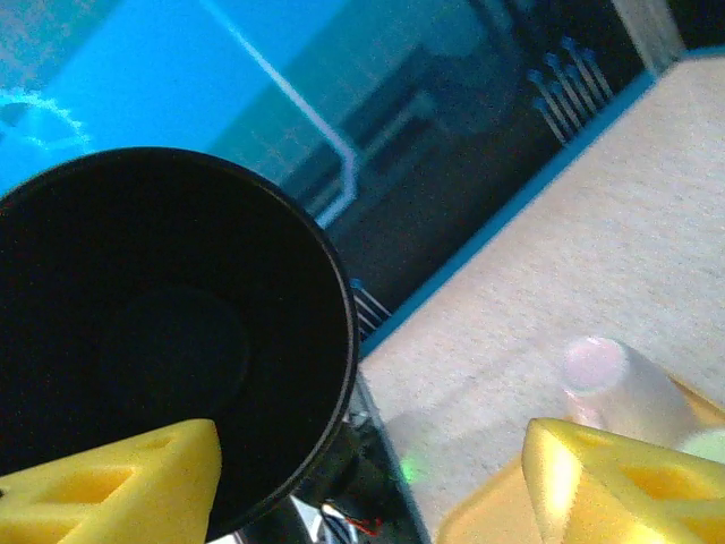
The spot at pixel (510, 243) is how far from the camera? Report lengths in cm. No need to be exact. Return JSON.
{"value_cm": 68}
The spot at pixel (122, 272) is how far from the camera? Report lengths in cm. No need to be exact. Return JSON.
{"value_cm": 14}
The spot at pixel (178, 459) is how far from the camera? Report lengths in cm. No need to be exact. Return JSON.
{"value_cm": 7}
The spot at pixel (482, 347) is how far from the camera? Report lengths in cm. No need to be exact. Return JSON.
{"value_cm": 58}
